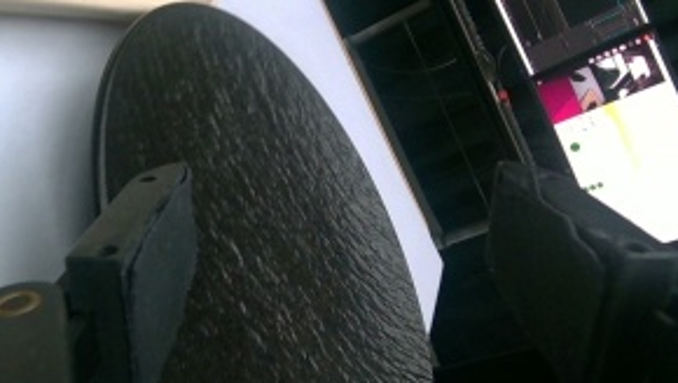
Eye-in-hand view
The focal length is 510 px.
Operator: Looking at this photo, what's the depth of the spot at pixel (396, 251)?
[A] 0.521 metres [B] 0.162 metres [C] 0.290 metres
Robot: [C] 0.290 metres
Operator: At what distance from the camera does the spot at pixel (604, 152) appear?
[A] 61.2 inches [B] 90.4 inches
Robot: [A] 61.2 inches
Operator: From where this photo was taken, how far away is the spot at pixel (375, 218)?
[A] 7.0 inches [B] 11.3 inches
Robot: [B] 11.3 inches
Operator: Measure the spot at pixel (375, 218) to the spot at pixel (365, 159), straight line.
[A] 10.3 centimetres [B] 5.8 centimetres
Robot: [A] 10.3 centimetres
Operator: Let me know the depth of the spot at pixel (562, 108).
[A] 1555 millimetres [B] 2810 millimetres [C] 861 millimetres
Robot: [A] 1555 millimetres
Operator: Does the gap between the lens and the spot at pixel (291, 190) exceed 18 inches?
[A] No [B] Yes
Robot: [A] No
